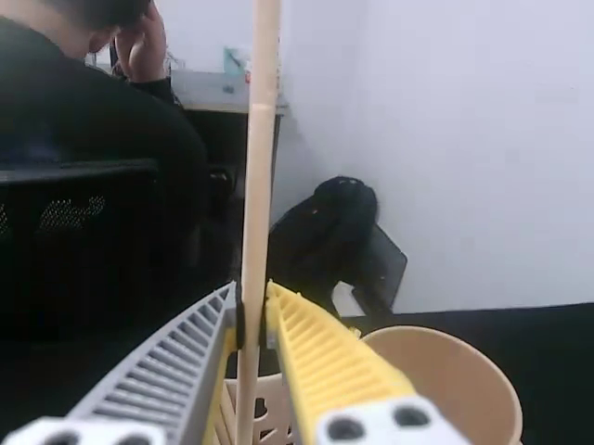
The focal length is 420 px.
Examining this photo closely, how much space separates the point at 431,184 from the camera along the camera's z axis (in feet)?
3.721

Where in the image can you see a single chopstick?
[259,167]

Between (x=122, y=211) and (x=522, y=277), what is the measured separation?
0.761m

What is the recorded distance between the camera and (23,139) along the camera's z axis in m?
0.410

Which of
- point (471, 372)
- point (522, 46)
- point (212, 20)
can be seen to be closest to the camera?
point (471, 372)

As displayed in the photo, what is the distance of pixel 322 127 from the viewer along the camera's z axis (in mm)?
1852

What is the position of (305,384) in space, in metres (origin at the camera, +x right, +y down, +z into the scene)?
(0.004, 0.034, 0.086)

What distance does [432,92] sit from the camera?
1.134m

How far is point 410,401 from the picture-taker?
0.076 m

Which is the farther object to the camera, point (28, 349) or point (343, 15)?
point (343, 15)

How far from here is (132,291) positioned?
0.507 metres

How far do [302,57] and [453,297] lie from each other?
1.370 metres

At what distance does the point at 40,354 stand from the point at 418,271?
0.993 metres

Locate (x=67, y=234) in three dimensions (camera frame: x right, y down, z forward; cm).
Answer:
(-22.5, 1.8, 43.6)

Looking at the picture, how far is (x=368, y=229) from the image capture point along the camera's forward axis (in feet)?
5.092

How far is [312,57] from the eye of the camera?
1.891 metres

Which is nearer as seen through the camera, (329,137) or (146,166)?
(146,166)

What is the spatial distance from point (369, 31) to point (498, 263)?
0.975 meters
